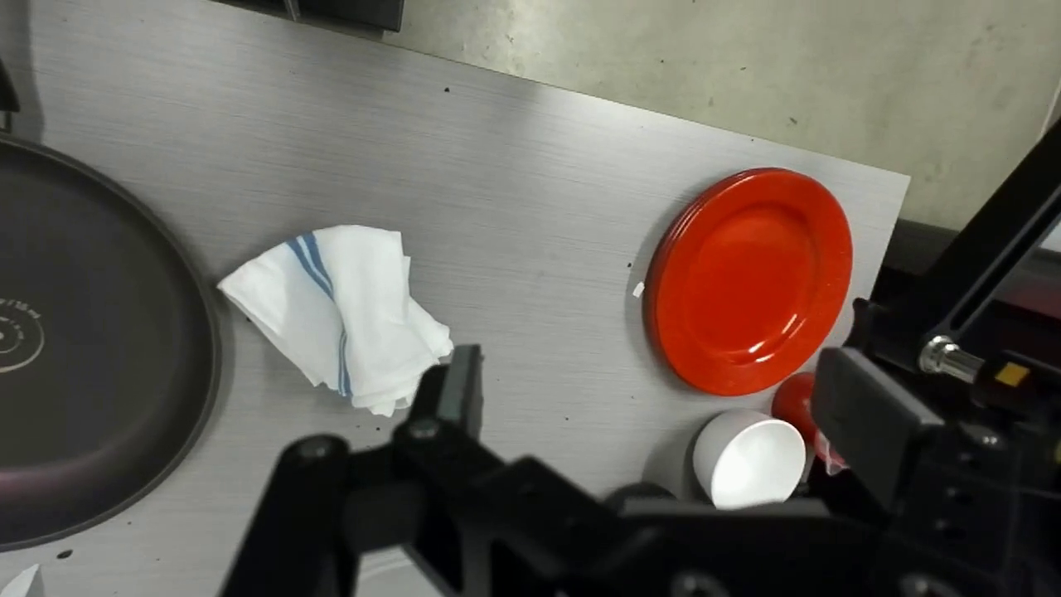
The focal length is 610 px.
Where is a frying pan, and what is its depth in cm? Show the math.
Position in the image: (109, 320)
Opposite edges: (109, 180), (109, 516)
Apparent size = 516 - 180 = 336 px
Physical size: about 23.7 cm
Distance from the camera = focal length * physical size / apparent size = 610 * 23.7 / 336 = 43.0 cm
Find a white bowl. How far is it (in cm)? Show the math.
Position in the image: (749, 450)
Opposite edges: (693, 465), (805, 449)
Apparent size = sqrt((805 - 693)^2 + (465 - 449)^2) = 113 px
Physical size: about 11.5 cm
Distance from the camera = focal length * physical size / apparent size = 610 * 11.5 / 113 = 62.1 cm
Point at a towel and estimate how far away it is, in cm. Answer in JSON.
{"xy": [318, 291], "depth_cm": 43.1}
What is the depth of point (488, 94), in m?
0.481
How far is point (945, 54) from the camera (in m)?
1.627
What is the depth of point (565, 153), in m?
0.514
